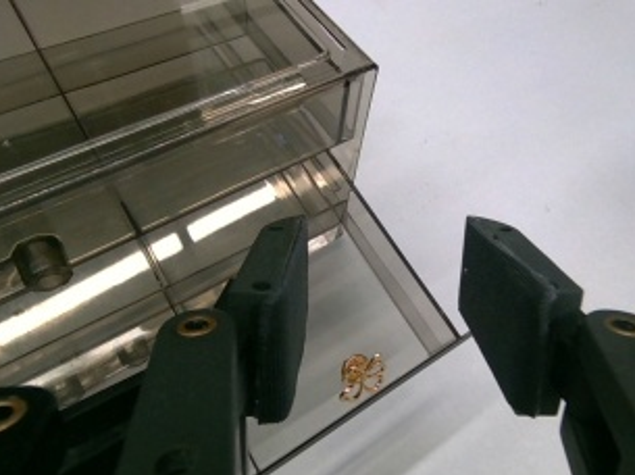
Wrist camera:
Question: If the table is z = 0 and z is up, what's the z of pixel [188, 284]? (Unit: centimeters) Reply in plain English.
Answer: It's 3.8 cm up.

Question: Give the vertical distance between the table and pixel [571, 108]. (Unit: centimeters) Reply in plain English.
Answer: Its height is 0.0 cm.

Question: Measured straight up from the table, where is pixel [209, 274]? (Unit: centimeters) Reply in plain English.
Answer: Its height is 4.1 cm.

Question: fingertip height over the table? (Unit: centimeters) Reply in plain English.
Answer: The tips are 9.7 cm up.

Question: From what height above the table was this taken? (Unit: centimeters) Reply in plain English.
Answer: It's 19.5 cm up.

